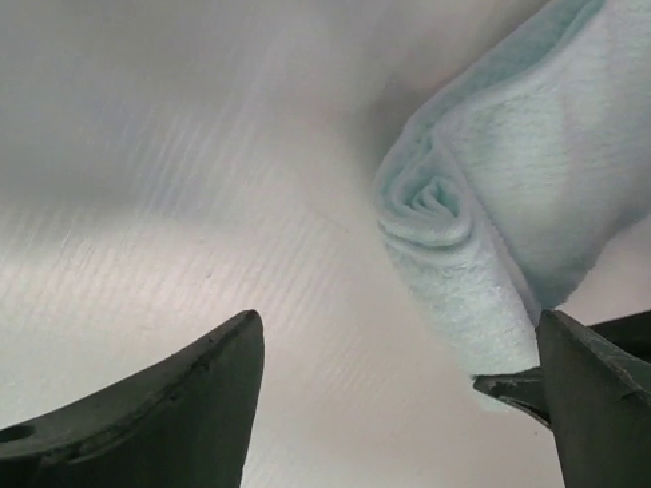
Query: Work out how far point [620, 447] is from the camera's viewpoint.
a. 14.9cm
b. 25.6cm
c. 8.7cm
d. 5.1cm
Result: c. 8.7cm
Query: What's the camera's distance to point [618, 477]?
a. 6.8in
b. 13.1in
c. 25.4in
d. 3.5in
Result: d. 3.5in
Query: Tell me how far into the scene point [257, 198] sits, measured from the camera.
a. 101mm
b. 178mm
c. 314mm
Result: b. 178mm
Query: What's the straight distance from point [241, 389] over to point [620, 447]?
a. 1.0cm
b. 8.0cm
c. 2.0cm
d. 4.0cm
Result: b. 8.0cm
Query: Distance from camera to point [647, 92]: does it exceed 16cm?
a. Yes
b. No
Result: a. Yes
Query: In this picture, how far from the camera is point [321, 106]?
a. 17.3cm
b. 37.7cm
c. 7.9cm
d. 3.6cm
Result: a. 17.3cm
